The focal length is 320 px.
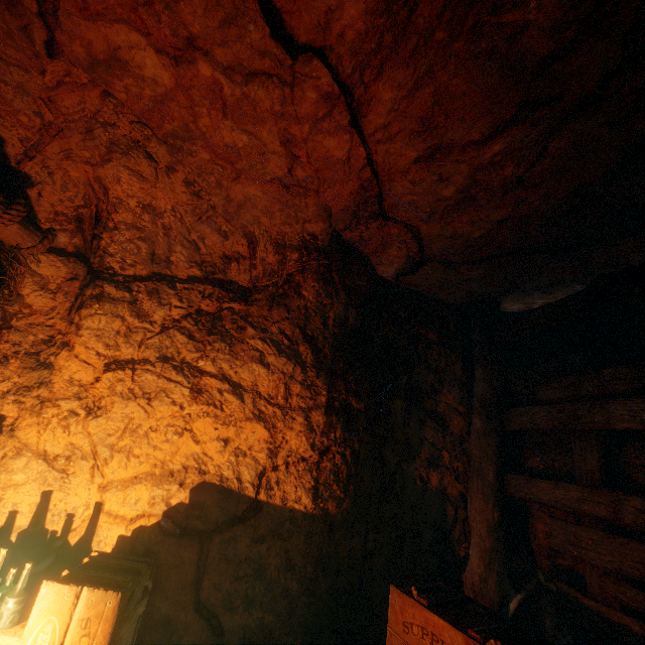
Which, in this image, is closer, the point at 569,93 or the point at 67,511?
the point at 569,93

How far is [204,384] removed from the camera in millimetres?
3551

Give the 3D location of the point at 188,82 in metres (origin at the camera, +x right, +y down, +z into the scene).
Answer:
(-0.94, -1.70, 2.28)

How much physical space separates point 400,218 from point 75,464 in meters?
4.16

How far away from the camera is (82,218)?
3445 millimetres

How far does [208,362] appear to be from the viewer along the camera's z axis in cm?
361

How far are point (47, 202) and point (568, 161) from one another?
15.1 ft

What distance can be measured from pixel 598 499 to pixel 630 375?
3.41 feet

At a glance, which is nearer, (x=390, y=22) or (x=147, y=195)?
(x=390, y=22)

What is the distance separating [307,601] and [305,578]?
16 cm

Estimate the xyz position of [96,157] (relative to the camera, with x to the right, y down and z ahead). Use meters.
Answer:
(-1.99, -1.45, 2.83)

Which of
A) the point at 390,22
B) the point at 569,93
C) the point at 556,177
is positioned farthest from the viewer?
the point at 556,177

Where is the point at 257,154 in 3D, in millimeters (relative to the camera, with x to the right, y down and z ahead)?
(-542, -1400, 2691)

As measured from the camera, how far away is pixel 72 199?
333cm

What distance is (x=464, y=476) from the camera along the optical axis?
394 cm

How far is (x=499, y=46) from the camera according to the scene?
1730mm

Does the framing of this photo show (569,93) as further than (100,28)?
No

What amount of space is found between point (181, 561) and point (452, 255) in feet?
13.8

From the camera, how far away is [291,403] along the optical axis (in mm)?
3615

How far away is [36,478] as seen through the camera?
317 centimetres

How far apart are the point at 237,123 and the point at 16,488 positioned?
12.9 feet

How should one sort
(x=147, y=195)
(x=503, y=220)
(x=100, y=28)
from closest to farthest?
(x=100, y=28) < (x=503, y=220) < (x=147, y=195)

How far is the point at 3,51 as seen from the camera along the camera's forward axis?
226cm
